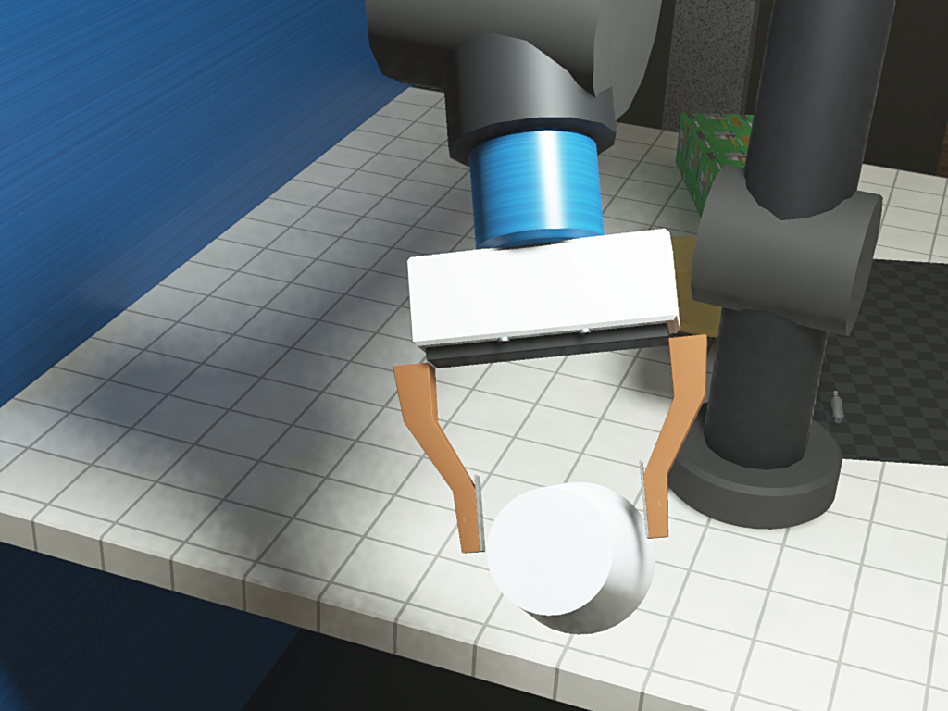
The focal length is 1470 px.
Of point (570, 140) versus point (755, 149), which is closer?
point (570, 140)

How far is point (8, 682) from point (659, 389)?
58.6 cm

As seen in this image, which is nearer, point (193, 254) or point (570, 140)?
point (570, 140)

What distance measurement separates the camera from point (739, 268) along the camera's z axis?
0.952m

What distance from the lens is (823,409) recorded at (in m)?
1.171

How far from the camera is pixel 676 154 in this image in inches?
63.41

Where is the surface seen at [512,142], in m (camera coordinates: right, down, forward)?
(0.016, -0.089, 0.611)

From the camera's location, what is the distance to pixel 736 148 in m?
1.502

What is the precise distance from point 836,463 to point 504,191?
1.690 feet

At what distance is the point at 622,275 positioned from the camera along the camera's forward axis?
0.604 meters

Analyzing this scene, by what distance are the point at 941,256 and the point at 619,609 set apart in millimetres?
929

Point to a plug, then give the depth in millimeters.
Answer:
[837,407], 1158 millimeters

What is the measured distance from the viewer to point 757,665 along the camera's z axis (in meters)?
0.903

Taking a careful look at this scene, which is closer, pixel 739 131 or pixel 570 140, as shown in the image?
pixel 570 140

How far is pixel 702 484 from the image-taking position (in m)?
1.023

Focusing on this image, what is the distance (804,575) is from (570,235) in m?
0.461

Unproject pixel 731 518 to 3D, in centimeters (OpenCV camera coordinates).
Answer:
(17.9, 11.4, 102.2)

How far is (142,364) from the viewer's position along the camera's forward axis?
1184 millimetres
